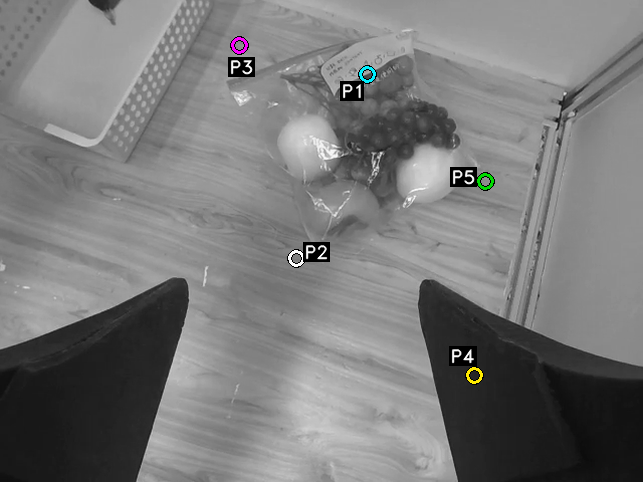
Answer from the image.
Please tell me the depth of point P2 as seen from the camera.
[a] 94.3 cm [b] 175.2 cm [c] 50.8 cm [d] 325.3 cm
c
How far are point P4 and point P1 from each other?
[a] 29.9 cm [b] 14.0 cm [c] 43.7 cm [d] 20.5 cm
c
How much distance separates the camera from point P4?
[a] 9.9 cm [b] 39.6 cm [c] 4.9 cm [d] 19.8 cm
a
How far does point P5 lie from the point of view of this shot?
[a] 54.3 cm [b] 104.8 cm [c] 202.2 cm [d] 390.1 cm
a
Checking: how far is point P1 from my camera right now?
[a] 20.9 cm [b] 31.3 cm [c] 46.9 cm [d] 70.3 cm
c
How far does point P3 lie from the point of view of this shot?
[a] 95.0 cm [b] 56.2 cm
b
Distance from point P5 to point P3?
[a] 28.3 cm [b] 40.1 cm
b
